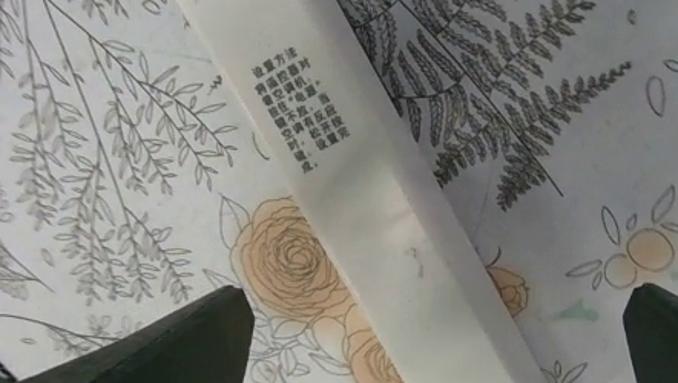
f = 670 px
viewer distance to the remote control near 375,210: 16.2 centimeters
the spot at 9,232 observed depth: 22.5 centimeters
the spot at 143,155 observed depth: 20.3 centimeters
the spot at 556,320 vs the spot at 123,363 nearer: The spot at 123,363
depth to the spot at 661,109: 15.6 centimeters
